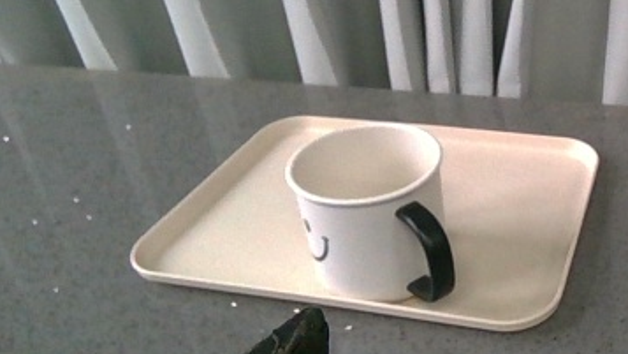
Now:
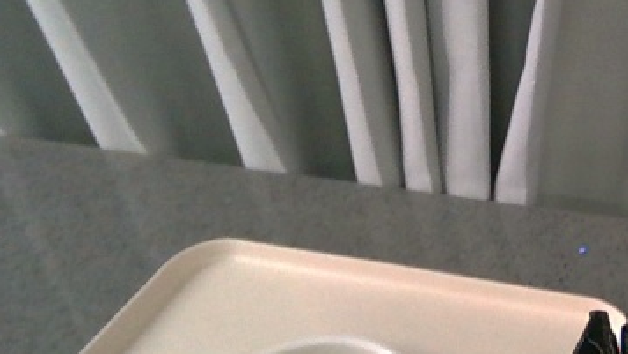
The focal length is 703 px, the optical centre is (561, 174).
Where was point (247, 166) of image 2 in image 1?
[307, 83]
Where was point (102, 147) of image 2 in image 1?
[194, 75]
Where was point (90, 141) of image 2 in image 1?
[184, 72]
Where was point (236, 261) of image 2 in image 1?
[310, 130]
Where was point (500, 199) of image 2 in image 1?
[501, 95]
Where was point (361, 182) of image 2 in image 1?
[395, 89]
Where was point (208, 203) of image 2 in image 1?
[282, 105]
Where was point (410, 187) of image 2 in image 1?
[433, 90]
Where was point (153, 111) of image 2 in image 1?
[236, 44]
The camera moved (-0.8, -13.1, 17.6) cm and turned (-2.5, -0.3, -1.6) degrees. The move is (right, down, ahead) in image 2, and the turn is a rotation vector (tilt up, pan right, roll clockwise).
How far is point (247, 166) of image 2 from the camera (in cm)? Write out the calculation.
In image 1: (307, 83)
Lens distortion: small
With the camera's turn undone = (307, 83) rotated by (2.5, 0.3, 1.6) degrees = (313, 45)
Disparity in y = 45 − 166 = -121 px
Pixels from centre = 45 − 174 = -129 px
Depth = (focal length × move down − pixels from centre × move ahead) ÷ disparity = (703 × (-13.1) − (-129) × 17.6) ÷ (-121) = (-9209.3 − (-2270.4)) ÷ (-121) = -6938.9 ÷ (-121) = 57.3 cm
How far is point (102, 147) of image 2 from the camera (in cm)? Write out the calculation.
In image 1: (194, 75)
Lens distortion: small
With the camera's turn undone = (194, 75) rotated by (2.5, 0.3, 1.6) degrees = (199, 34)
Disparity in y = 34 − 147 = -113 px
Pixels from centre = 34 − 174 = -140 px
Depth = (focal length × move down − pixels from centre × move ahead) ÷ disparity = (703 × (-13.1) − (-140) × 17.6) ÷ (-113) = (-9209.3 − (-2464)) ÷ (-113) = -6745.3 ÷ (-113) = 59.7 cm
